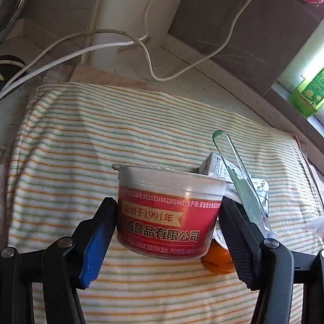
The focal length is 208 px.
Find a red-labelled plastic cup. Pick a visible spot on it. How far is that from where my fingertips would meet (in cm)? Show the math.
Where the fingertips would meet: pixel (166, 204), depth ≈ 13.1 cm
Red-labelled plastic cup: pixel (169, 210), depth ≈ 8.7 cm
Forward = object depth − fingertip depth = 8.7 − 13.1 = -4.4 cm
Right of the fingertips ≈ 0.1 cm
Down from the fingertips ≈ -0.9 cm
Total distance = √(forward² + right² + down²) = √((-4.4)² + 0.1² + (-0.9)²) = 4.5 cm
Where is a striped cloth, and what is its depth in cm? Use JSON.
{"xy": [132, 126], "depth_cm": 30.0}
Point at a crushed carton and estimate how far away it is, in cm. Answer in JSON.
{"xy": [220, 165], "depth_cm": 27.5}
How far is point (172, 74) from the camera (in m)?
0.485
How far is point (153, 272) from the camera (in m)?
0.196
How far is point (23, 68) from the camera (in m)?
0.270
